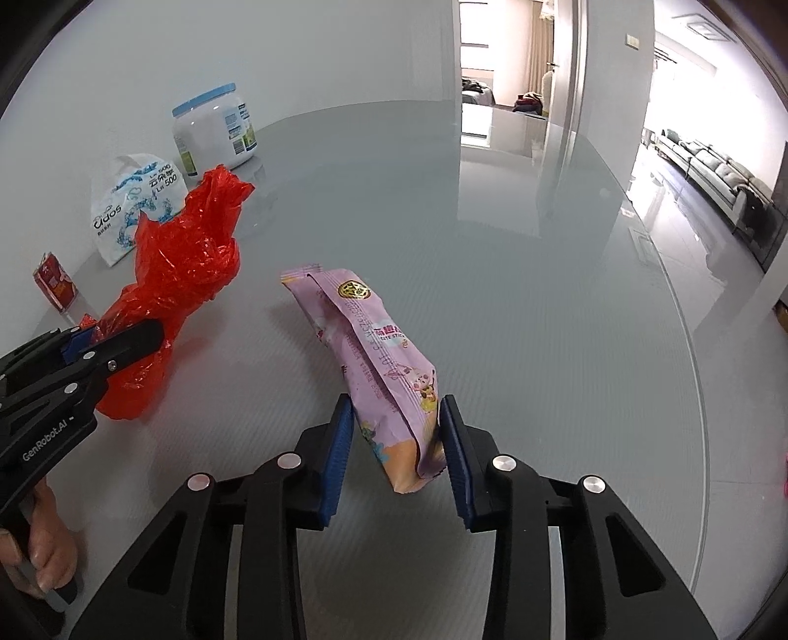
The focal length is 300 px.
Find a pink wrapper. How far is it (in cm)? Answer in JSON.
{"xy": [378, 364], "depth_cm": 12.1}
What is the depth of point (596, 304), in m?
0.177
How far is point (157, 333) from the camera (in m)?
0.123
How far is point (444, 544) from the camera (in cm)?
10.4
